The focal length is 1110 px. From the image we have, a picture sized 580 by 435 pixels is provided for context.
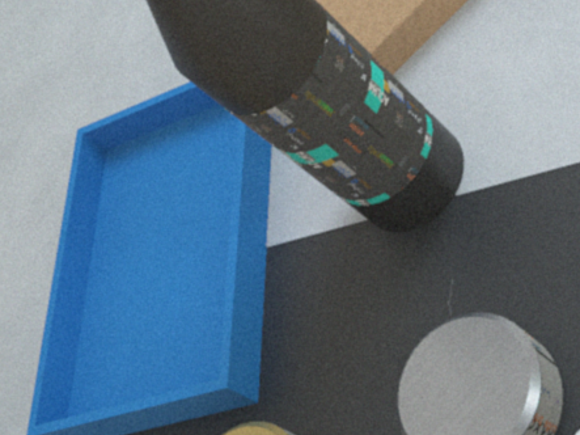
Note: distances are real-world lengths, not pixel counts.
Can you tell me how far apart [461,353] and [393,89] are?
0.502 feet

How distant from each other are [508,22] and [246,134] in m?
0.194

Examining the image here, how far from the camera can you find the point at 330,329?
686 millimetres

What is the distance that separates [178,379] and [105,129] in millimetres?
233

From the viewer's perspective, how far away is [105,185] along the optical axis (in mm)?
885

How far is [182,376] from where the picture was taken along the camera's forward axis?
29.20 inches

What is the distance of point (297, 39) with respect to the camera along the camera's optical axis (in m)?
0.556

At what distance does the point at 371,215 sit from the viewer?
673 millimetres

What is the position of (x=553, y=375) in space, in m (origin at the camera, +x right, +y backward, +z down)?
(0.135, -0.564, 0.081)

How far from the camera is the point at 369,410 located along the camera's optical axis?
2.108ft

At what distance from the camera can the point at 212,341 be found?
739 mm

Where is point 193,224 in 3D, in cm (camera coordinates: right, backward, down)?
(-6.9, -80.1, 0.5)

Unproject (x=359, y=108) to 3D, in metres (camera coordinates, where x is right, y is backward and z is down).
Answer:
(0.038, -0.598, -0.059)

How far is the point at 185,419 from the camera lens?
727 mm

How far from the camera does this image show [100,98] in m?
0.951
